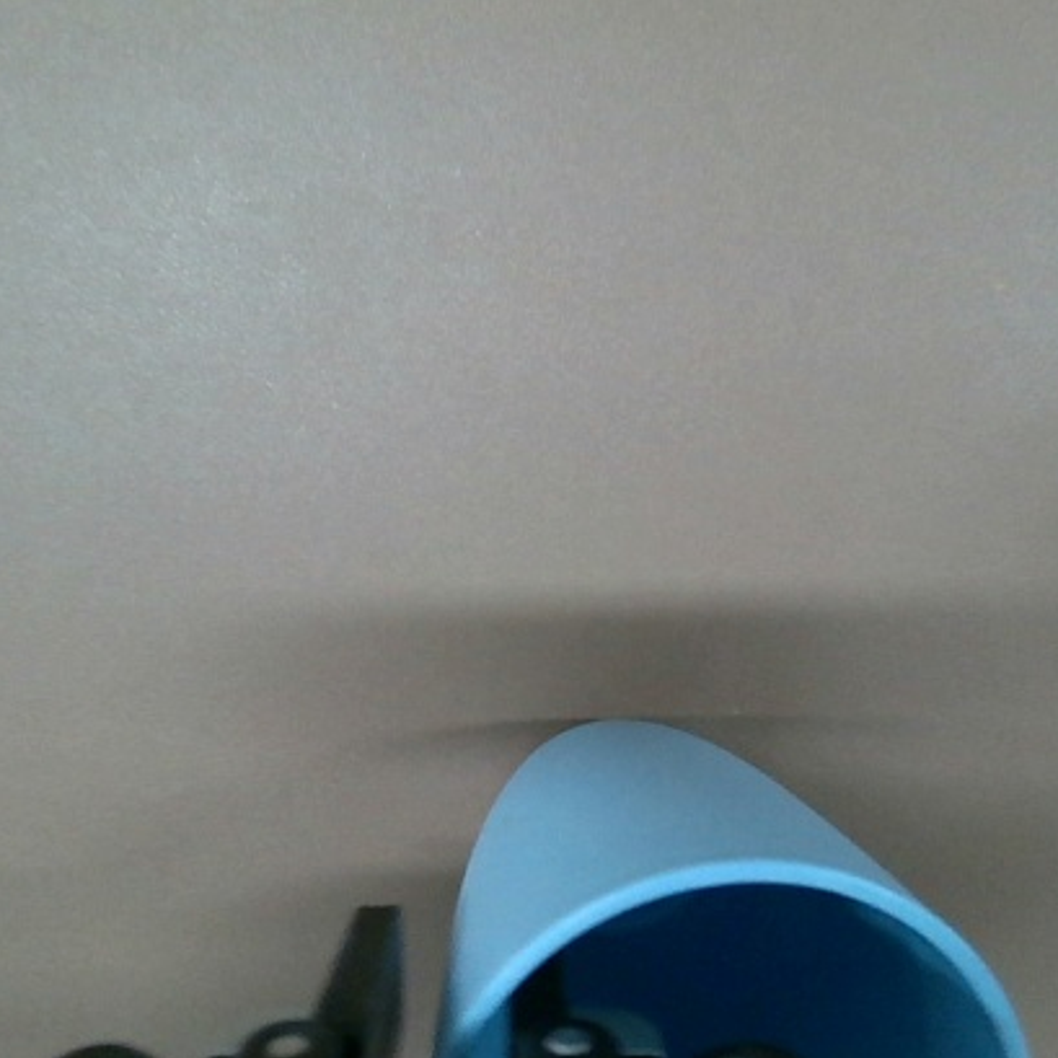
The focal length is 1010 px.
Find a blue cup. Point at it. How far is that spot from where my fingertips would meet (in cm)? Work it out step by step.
Where the fingertips would meet: at (452, 967), depth ≈ 16.4 cm
Blue cup: at (704, 911), depth ≈ 22.0 cm
Ahead = object depth - fingertip depth = 22.0 - 16.4 = 5.6 cm
Right of the fingertips ≈ 5.2 cm
Down from the fingertips ≈ 0.9 cm
Total distance = √(ahead² + right² + down²) = √(5.6² + 5.2² + 0.9²) = 7.7 cm
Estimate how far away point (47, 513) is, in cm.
21.8
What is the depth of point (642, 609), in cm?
22.8
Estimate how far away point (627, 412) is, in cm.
22.1
